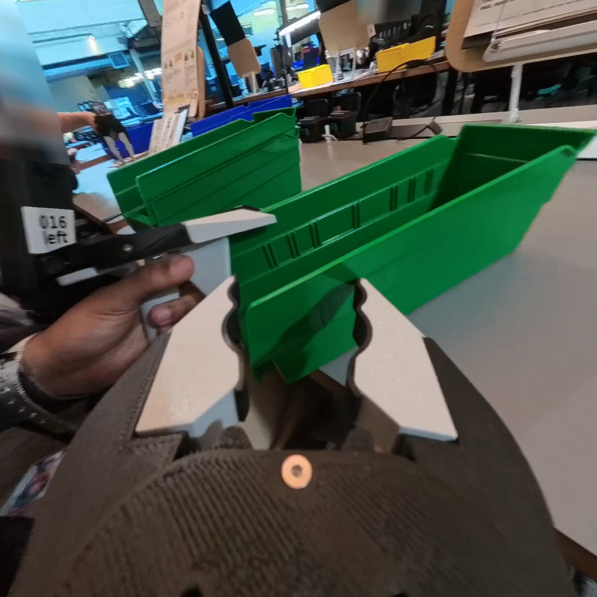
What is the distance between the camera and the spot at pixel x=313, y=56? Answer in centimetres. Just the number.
368.1
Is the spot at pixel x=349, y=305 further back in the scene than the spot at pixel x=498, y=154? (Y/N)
N
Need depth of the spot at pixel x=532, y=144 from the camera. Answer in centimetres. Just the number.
20.5
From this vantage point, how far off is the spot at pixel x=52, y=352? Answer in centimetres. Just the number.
17.2
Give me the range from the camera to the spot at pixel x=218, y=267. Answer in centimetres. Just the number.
18.9
